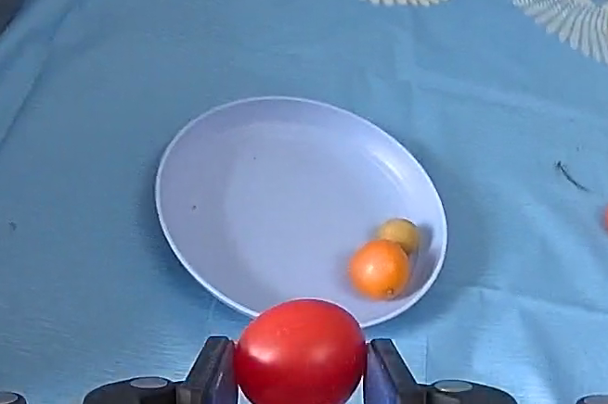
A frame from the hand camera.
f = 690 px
If a depth map placed the red tomato at pixel (x=300, y=360) at the distance where the small orange fruit at pixel (x=377, y=269) really is, would the mapped distance for the red tomato at pixel (x=300, y=360) be too high or too low?
Answer:
too high
Suppose both were swapped for identical balls at the same spots. Which ball would appear tinier, the small orange fruit at pixel (x=377, y=269) or the red tomato at pixel (x=300, y=360)?
Answer:
the small orange fruit
